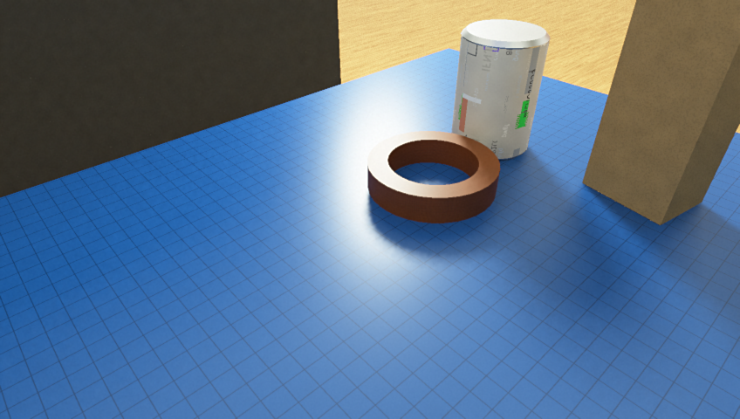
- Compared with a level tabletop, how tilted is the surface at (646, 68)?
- 90°.
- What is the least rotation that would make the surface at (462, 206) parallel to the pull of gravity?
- 0°.
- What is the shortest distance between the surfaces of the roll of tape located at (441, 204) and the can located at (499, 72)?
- 4 millimetres.
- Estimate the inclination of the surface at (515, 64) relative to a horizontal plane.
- 90°.
